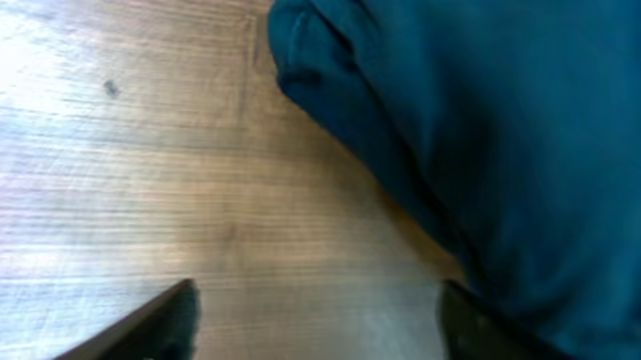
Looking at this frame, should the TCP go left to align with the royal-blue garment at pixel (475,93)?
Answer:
Nope
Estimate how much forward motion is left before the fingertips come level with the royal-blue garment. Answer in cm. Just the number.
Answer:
5.0
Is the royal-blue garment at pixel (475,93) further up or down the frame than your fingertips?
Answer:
Up
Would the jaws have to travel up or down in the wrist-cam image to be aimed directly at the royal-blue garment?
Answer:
up
